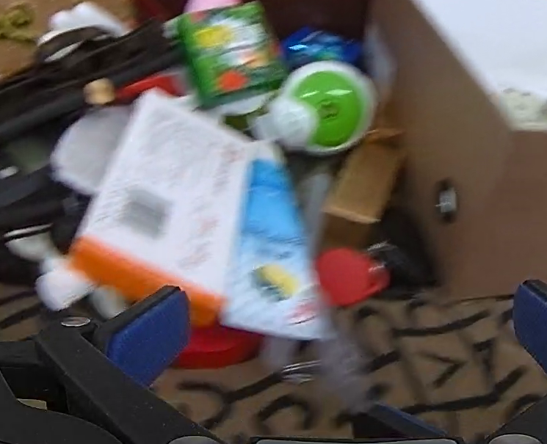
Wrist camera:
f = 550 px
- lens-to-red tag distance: 29.3 centimeters
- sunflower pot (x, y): no sunflower pot in this image
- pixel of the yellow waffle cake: not in the image
